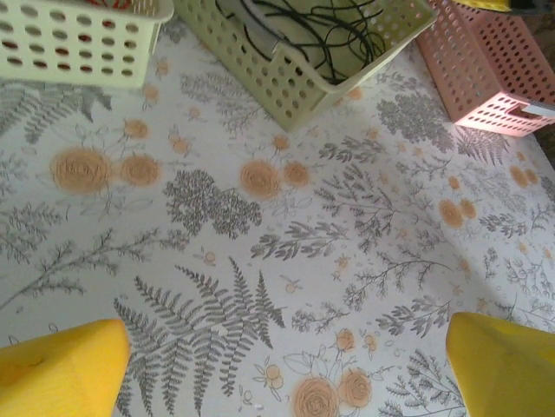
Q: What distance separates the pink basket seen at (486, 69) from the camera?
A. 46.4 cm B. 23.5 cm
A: A
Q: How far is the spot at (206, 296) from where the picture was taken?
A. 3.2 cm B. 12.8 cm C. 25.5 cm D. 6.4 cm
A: C
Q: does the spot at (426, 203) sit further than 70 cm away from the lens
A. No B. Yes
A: A
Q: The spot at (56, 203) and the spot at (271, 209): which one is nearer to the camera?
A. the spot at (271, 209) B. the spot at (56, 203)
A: B
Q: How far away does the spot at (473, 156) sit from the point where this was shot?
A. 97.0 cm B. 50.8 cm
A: B
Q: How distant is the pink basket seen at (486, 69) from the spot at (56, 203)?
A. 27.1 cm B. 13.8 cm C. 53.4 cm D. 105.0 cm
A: C
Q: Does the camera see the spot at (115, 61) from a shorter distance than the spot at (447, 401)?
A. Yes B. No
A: A
